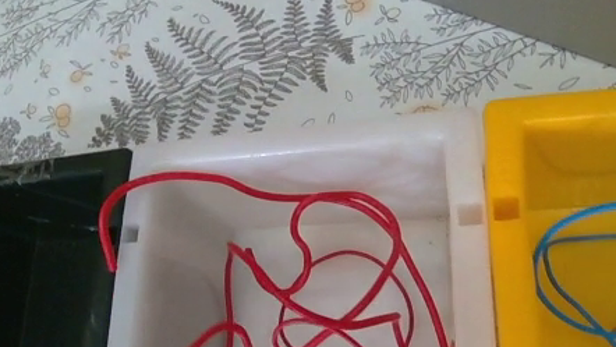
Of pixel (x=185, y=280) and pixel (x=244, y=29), pixel (x=185, y=280) is higher.
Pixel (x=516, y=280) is 8.2 centimetres above the tabletop.
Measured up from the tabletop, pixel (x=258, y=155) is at 7.8 centimetres.
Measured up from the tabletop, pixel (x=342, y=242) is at 0.0 centimetres.
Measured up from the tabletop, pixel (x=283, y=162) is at 7.3 centimetres.
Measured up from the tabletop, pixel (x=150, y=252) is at 7.3 centimetres.
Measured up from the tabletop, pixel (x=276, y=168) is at 6.9 centimetres.
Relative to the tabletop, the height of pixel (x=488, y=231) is 7.9 centimetres.
